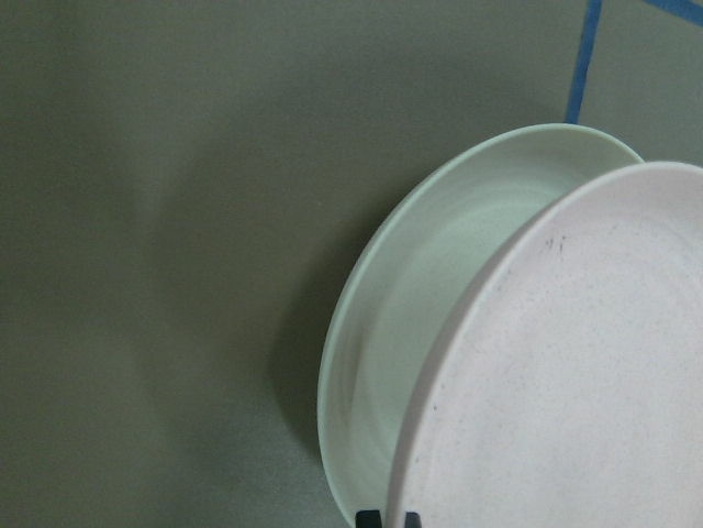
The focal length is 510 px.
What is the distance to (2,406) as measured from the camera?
17.8cm

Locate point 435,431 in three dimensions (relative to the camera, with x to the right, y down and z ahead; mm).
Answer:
(26, 52, 160)

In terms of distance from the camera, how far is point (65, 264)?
0.18 m

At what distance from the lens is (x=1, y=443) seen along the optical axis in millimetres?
180

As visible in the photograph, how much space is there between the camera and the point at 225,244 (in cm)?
19.6

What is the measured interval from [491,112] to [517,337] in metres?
0.11

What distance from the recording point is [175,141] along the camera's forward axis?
183mm

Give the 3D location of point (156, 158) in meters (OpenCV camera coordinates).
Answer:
(-0.069, -0.038, 0.182)

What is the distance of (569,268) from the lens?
7.37 inches

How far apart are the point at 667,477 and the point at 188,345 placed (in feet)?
0.69

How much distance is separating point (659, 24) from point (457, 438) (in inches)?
9.22

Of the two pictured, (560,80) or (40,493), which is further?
(560,80)

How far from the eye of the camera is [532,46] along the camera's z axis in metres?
0.23

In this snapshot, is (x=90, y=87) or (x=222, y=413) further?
(x=222, y=413)

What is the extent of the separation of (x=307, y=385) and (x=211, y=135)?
0.358 ft

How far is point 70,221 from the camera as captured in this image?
0.576 ft

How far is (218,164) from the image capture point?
188 mm

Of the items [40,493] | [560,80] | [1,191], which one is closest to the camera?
[1,191]

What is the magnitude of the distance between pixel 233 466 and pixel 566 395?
13.8 centimetres

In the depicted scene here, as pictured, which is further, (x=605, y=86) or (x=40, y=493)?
(x=605, y=86)

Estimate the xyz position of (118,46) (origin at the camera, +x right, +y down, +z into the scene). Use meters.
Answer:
(-0.079, -0.074, 0.172)

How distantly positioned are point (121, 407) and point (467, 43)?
0.670 ft

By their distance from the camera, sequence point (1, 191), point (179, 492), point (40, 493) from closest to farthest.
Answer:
1. point (1, 191)
2. point (40, 493)
3. point (179, 492)
